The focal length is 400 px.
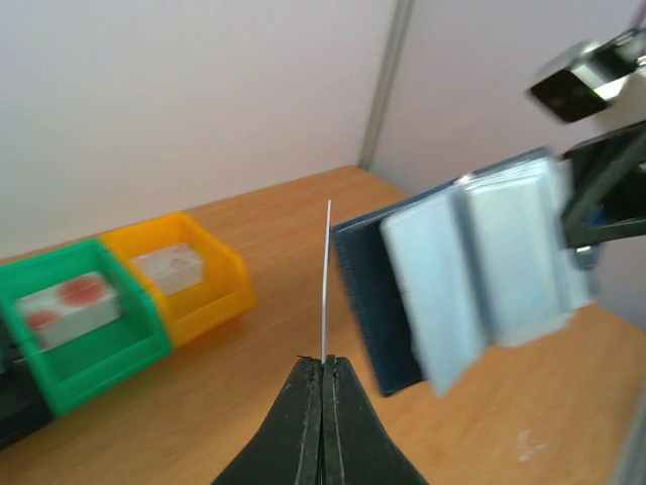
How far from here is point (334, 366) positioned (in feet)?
0.282

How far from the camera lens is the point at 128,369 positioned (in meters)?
0.407

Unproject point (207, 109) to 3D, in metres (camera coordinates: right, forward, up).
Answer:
(-0.186, 0.653, 0.215)

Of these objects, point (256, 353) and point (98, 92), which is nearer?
point (256, 353)

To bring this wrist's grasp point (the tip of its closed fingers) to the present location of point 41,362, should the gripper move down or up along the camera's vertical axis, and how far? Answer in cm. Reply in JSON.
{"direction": "down", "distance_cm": 7.8}

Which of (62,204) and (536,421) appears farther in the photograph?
(62,204)

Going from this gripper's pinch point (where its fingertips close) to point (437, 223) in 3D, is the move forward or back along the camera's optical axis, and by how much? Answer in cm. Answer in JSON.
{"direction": "forward", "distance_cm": 11.1}

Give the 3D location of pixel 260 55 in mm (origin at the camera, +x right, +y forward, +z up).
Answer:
(-100, 667, 313)

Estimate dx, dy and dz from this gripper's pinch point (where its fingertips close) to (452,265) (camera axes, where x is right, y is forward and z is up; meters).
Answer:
(0.071, 0.116, 0.020)

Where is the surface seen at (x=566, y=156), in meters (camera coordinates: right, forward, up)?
(0.178, 0.283, 0.060)

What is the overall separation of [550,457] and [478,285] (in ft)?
1.133

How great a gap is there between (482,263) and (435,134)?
0.699 metres

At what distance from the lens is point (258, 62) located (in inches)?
26.42

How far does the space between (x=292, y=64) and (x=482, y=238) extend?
0.614m

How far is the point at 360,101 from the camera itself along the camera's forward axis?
2.965 feet

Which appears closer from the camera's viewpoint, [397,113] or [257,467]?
[257,467]

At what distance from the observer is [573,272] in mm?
235

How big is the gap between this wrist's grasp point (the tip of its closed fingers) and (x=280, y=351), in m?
0.419

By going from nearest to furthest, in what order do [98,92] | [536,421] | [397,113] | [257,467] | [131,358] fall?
1. [257,467]
2. [131,358]
3. [536,421]
4. [98,92]
5. [397,113]

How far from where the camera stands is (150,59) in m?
0.551

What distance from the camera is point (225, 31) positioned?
60.3 cm

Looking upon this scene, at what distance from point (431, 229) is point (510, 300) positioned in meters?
0.067

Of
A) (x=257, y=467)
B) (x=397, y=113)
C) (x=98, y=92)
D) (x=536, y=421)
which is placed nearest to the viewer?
(x=257, y=467)

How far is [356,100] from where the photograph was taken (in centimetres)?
89.1

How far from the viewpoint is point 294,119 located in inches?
31.35

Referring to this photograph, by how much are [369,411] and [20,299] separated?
1.683 feet

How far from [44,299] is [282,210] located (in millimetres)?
421
